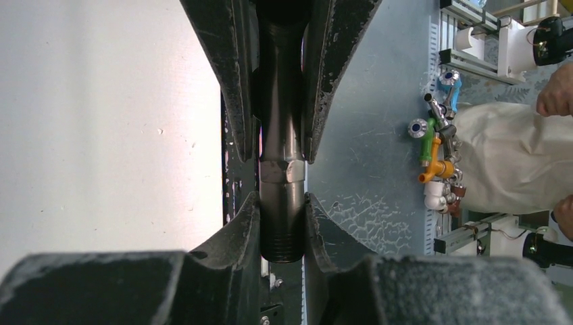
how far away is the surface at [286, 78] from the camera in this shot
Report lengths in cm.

That's 10.9 centimetres.

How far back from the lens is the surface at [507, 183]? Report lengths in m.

The camera is 0.789 metres from the surface at [507, 183].

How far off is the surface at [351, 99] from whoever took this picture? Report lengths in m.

Its depth is about 0.483 metres.

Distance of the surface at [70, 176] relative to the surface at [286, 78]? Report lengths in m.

I'd say 0.267 metres.

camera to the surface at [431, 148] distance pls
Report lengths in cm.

The camera is 59.4 centimetres from the surface at [431, 148].

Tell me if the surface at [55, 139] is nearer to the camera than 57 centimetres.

yes

